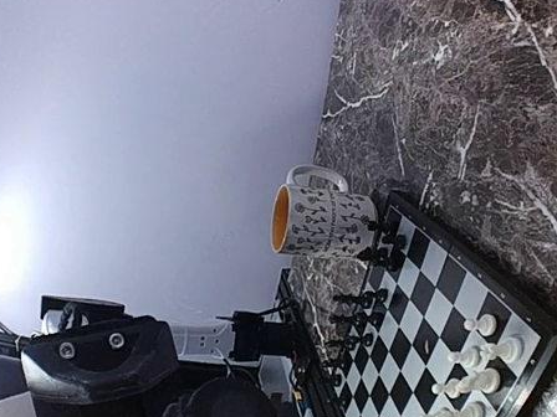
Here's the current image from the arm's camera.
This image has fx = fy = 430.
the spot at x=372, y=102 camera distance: 0.580 m
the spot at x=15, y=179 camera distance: 0.780 m
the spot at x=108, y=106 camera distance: 0.778 m
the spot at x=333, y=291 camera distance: 0.638 m
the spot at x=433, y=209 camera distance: 0.409 m
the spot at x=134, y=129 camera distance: 0.801 m
